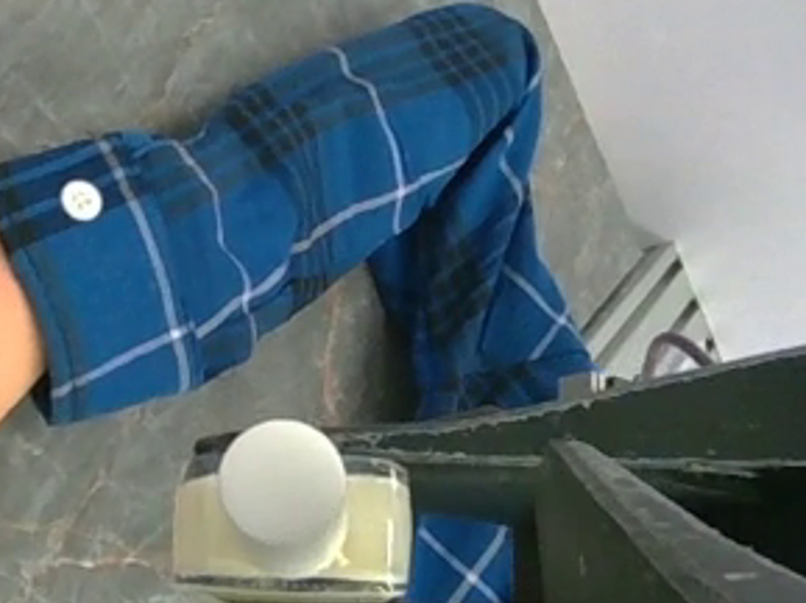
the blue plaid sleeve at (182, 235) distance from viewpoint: 38.5 cm
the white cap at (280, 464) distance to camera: 17.2 cm
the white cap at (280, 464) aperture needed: 1.7 cm
